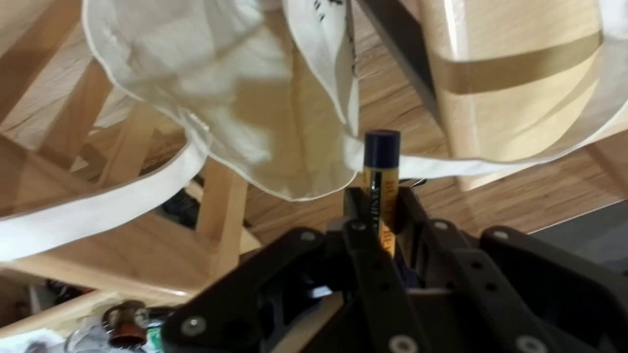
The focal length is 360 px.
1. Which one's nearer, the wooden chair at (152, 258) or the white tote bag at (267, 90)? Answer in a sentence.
Between the wooden chair at (152, 258) and the white tote bag at (267, 90), the one more in the foreground is the wooden chair.
